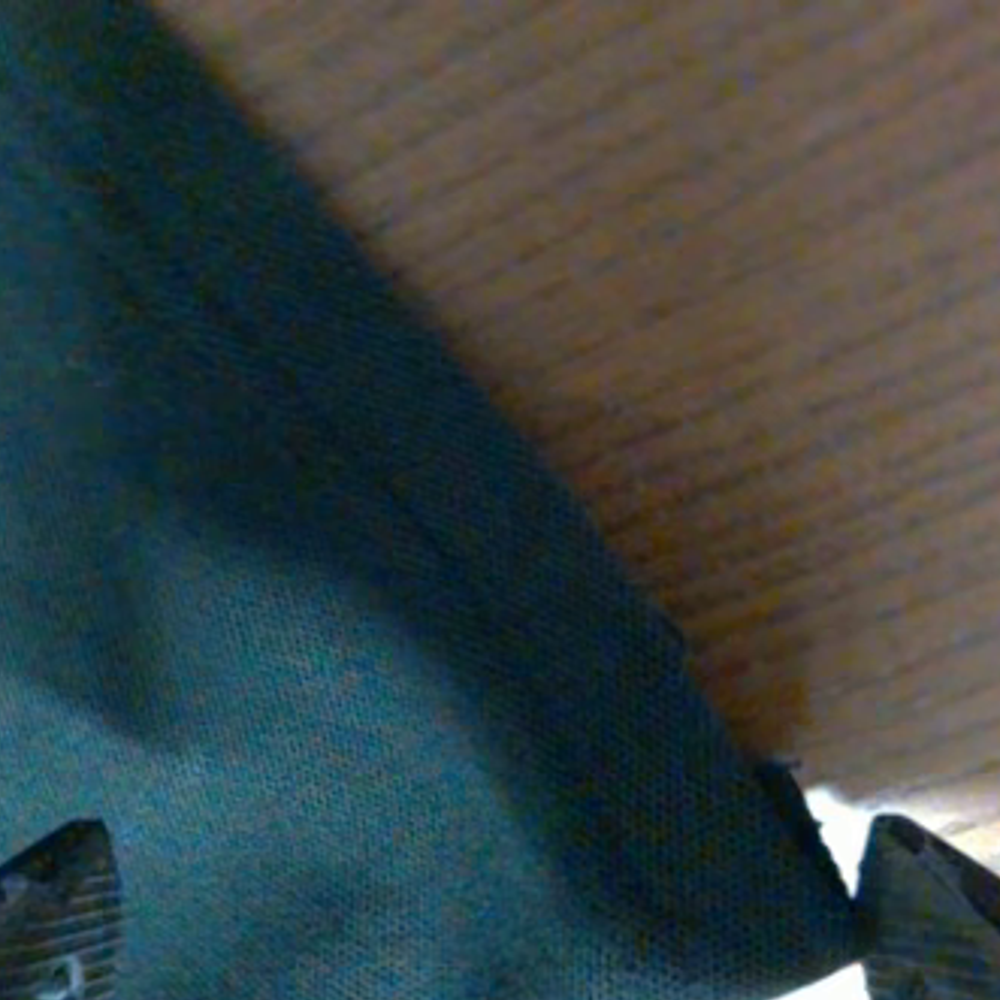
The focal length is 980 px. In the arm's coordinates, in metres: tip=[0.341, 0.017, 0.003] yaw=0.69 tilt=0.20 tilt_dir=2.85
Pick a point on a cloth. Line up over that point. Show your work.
Cloth: at (49, 527)
Going straight down, the gripper lands at: (491, 832)
Offset right in the image ≈ -0.048 m
Offset up in the image ≈ 0.032 m
Image right, in the arm's axes = (cos(yaw), sin(yaw)) = (cos(0.69), sin(0.69)) = (0.771, 0.637)
Image up, in the arm's axes = (-sin(yaw), cos(yaw)) = (-0.637, 0.771)
Move = offset right × image right + offset up × image up = -0.048 × (0.771, 0.637) + 0.032 × (-0.637, 0.771) = (-0.057, -0.006) m
New position = tip + move = (0.341, 0.017) + (-0.057, -0.006) = (0.284, 0.011) m
Distance to move = √((-0.057)² + (-0.006)²) = 0.057 m
Lined up before moving (within 0.02 m)? 0.057 ≥ 0.02, so no
